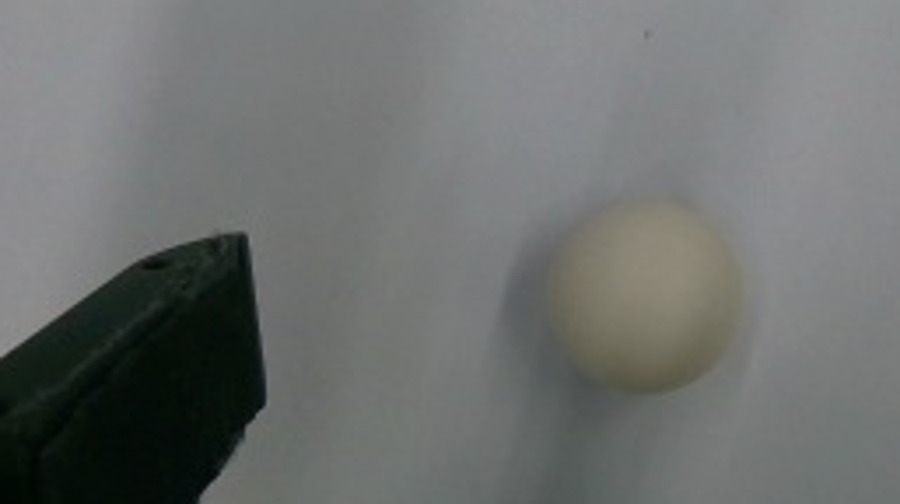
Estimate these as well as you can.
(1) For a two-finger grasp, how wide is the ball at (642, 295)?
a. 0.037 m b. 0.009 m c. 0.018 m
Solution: a
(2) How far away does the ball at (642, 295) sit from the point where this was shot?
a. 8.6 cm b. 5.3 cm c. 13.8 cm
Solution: c
